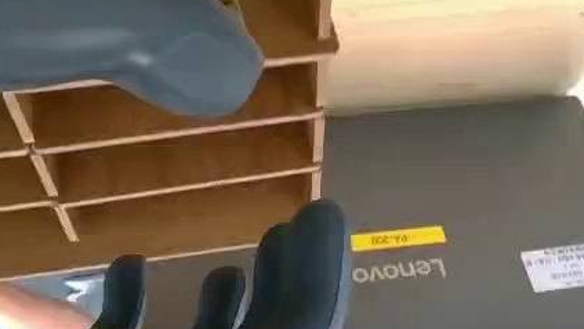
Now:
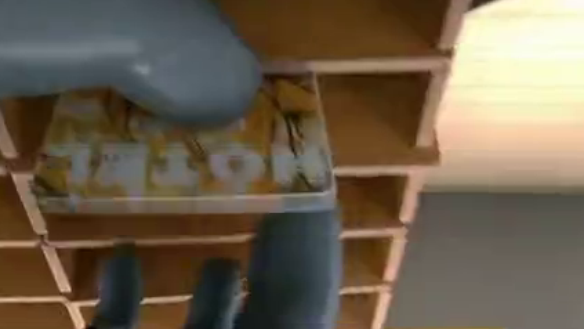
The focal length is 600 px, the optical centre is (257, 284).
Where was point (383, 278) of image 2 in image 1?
[312, 160]
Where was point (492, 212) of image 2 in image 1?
[426, 124]
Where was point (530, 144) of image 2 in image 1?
[451, 56]
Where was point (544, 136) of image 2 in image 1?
[462, 47]
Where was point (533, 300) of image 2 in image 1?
[467, 198]
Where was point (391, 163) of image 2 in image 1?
[301, 54]
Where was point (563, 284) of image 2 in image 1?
[493, 181]
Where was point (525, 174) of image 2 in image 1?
[452, 87]
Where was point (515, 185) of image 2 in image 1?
[445, 99]
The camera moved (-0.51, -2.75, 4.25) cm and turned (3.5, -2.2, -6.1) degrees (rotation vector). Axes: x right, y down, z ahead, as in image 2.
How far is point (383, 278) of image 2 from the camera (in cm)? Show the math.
In image 1: (312, 160)
Lens distortion: small
With the camera's turn undone = (312, 160) rotated by (-3.5, 2.2, 6.1) degrees = (345, 205)
Shift in y = 205 - 278 = -73 px
Pixels from centre = 205 - 284 = -79 px
Depth = (focal length * move down - pixels from centre * move ahead) / shift = (600 * (-2.75) - (-79) * 4.25) / (-73) = (-1650 - (-335.75)) / (-73) = -1314.25 / (-73) = 18.0 cm
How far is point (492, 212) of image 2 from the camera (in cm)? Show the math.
In image 1: (426, 124)
Lens distortion: small
With the camera's turn undone = (426, 124) rotated by (-3.5, 2.2, 6.1) degrees = (463, 181)
Shift in y = 181 - 212 = -31 px
Pixels from centre = 181 - 284 = -103 px
Depth = (focal length * move down - pixels from centre * move ahead) / shift = (600 * (-2.75) - (-103) * 4.25) / (-31) = (-1650 - (-437.75)) / (-31) = -1212.25 / (-31) = 39.1 cm
